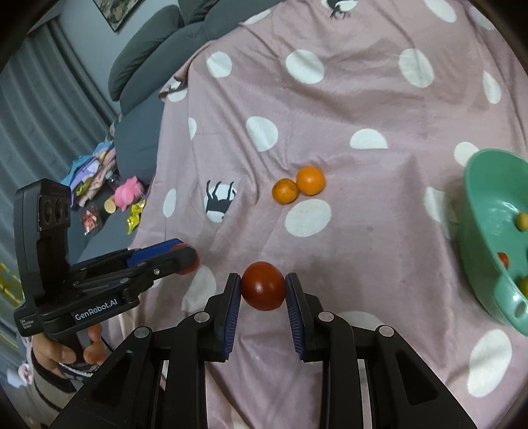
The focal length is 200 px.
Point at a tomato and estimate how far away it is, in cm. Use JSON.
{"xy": [263, 285], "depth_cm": 11.0}
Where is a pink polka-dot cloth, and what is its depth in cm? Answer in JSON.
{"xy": [385, 96], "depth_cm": 24.2}
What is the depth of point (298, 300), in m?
0.091
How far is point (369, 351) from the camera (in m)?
0.061
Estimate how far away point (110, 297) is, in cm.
8.7
